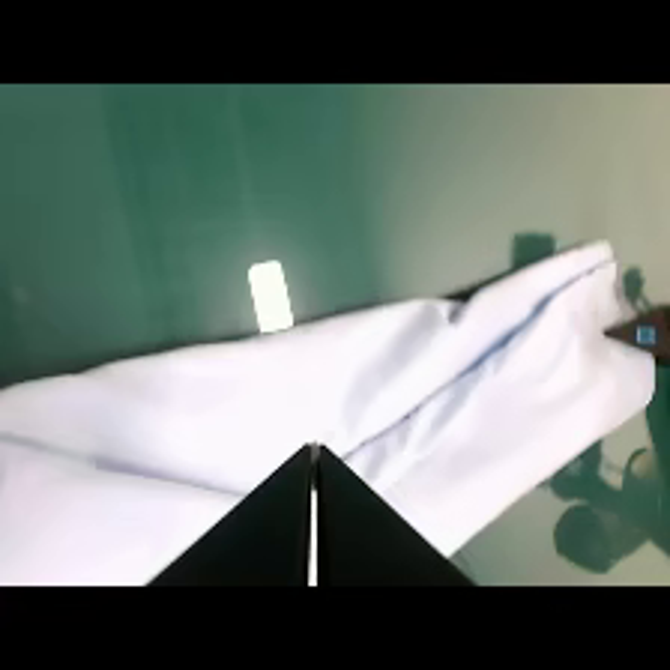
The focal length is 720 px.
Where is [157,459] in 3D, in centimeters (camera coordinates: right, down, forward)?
(-7.1, 5.1, 32.8)

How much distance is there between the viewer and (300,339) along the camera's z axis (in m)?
0.383

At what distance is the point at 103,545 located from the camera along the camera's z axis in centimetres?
30.7

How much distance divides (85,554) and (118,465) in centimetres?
3.9

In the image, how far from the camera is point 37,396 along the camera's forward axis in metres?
0.293

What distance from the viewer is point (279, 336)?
376 mm

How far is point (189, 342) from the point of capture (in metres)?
0.348

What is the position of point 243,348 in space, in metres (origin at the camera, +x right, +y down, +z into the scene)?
(-0.034, 0.001, 0.360)

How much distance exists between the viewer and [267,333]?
379mm

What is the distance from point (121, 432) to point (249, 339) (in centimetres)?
8.3

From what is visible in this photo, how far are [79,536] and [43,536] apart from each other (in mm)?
15

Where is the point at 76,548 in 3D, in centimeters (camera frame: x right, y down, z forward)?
(-9.9, 8.5, 30.0)

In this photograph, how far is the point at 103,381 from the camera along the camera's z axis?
31.2 cm

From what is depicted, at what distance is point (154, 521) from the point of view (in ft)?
1.062

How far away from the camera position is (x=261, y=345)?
0.367m

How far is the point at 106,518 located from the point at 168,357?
0.077 m
